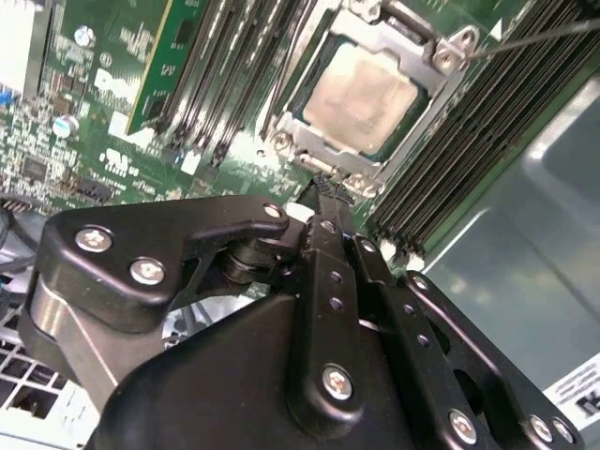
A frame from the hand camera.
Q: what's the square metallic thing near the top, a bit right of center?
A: It's a CPU sitting in its socket on the motherboard.
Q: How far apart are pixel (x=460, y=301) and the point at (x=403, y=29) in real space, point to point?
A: 13.4 cm
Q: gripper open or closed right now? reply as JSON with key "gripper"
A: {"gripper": "closed"}
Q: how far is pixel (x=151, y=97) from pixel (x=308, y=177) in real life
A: 8.6 cm
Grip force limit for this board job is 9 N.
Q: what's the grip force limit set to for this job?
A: The grip force limit is 9 N.
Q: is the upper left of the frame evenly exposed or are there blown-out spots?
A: There are blown-out spots, with some white patches at the upper left.
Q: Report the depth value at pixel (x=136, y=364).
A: 6.3 cm
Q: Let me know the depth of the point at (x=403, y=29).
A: 15.8 cm
